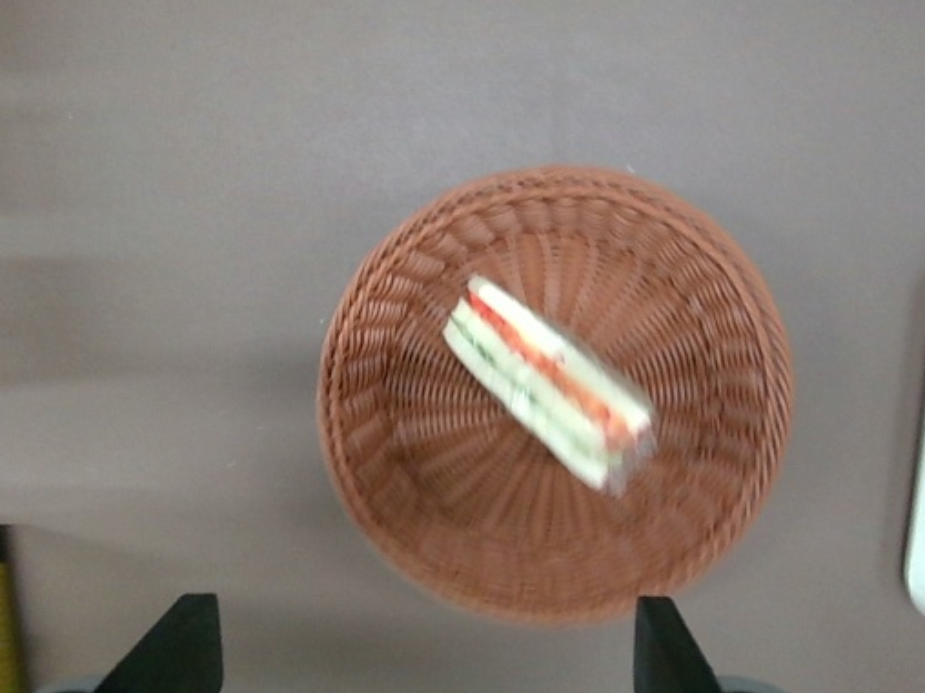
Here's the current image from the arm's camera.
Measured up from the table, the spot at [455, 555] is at 3.0 centimetres.
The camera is 47.9 centimetres above the table.
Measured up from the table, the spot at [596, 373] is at 10.2 centimetres.
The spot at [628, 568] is 3.9 centimetres above the table.
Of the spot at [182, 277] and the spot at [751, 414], the spot at [751, 414] is higher.
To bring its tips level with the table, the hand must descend 33.0 centimetres.
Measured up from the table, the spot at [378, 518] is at 4.6 centimetres.
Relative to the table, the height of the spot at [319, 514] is 0.0 centimetres.
